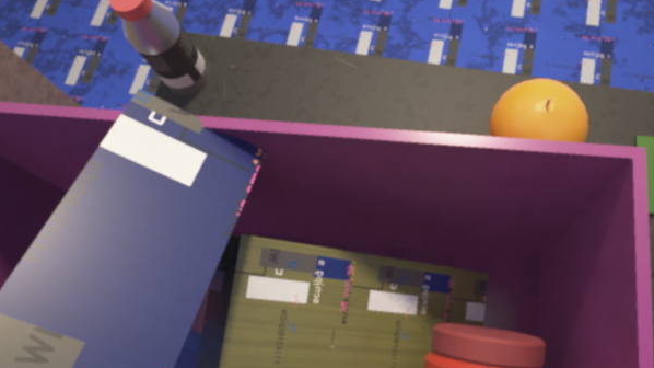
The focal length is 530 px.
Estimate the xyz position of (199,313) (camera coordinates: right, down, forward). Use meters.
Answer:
(-0.111, 0.115, 0.473)

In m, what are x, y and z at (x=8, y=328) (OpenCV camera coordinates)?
(-0.117, 0.054, 0.206)

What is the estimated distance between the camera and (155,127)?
27.2 centimetres

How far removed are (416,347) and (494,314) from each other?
131mm

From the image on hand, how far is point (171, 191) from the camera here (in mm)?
259

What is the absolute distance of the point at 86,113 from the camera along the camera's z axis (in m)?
0.299

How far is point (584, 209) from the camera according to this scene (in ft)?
1.009

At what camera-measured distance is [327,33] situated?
1.366 meters

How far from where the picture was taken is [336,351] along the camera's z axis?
0.305 m

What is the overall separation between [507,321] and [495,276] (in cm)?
3.9

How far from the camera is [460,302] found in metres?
0.343

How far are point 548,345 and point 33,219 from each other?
0.395 m

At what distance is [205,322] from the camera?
332 millimetres

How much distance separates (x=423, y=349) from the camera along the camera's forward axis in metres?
0.328

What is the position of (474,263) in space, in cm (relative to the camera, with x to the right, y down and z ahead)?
(12.8, 6.9, 44.4)
